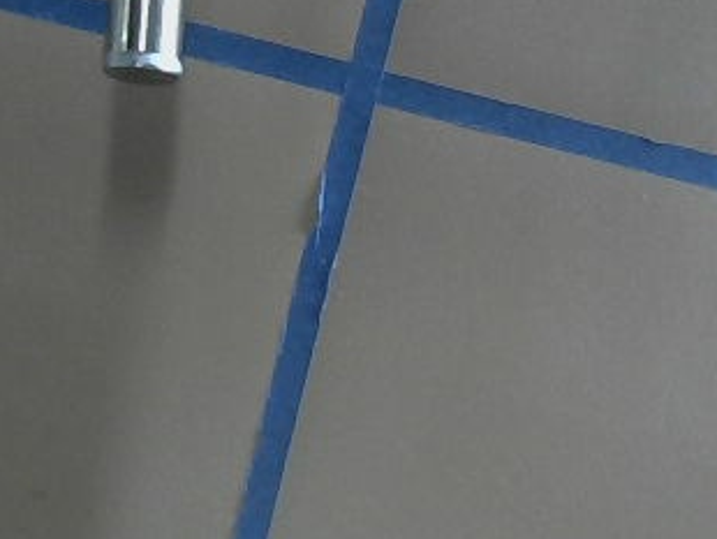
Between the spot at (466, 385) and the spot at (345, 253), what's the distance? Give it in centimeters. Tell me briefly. Around 5.3 centimeters.
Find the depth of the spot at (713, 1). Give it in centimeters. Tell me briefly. Looks like 31.5 centimeters.
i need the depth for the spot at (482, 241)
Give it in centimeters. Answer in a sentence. I'd say 31.6 centimeters.
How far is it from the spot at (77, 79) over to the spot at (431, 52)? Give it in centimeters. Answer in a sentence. I get 10.2 centimeters.
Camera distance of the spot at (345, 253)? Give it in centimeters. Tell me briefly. Somewhere near 31.3 centimeters.
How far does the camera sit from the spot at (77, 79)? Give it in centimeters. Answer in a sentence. It's about 30.4 centimeters away.
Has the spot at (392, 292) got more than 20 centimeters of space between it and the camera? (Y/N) Y
